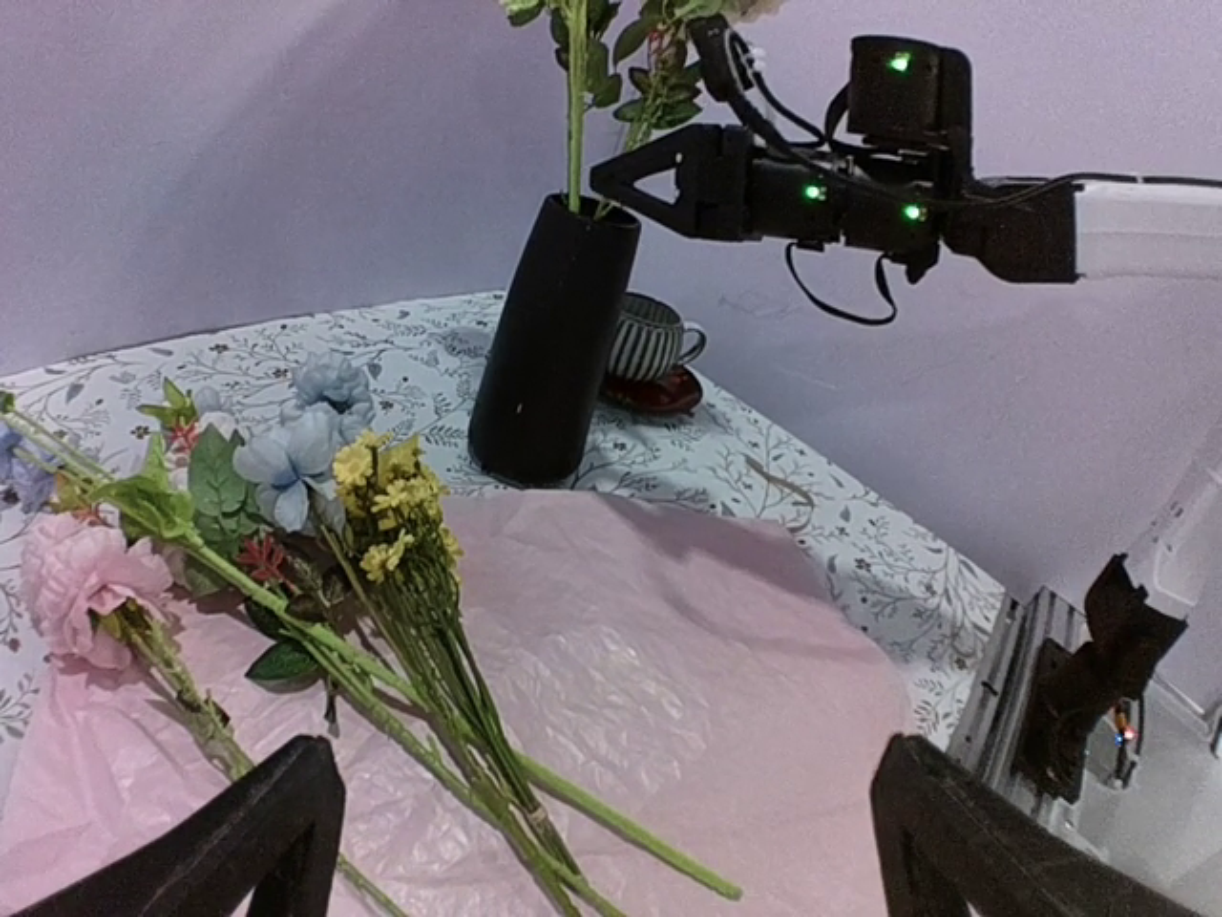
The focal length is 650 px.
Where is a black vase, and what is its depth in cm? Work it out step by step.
Position in the image: (548, 354)
Edges: (497, 327), (608, 356)
Size in the image = sqrt((608 - 497)^2 + (356 - 327)^2) = 115 px
Actual size ≈ 8.3 cm
Depth = focal length * actual size / size in the image = 650 * 8.3 / 115 = 46.9 cm
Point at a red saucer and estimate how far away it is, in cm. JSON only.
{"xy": [676, 392], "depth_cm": 68.5}
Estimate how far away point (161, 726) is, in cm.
25.0
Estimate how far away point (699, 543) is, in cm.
50.2
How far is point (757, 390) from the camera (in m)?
0.819
